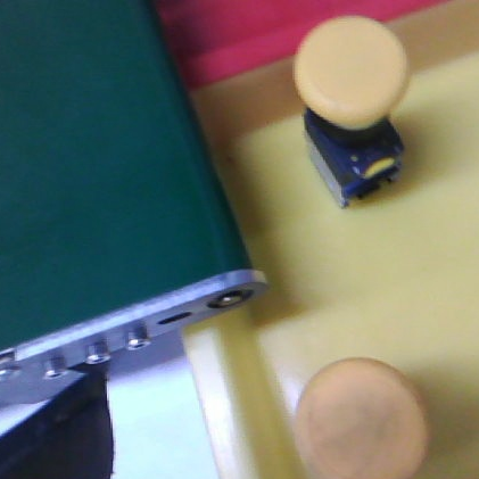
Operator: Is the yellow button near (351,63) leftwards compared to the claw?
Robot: no
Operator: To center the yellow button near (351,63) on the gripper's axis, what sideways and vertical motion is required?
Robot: 1.4 centimeters right, then 6.6 centimeters up.
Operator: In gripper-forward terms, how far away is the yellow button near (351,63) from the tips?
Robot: 9.9 centimeters forward.
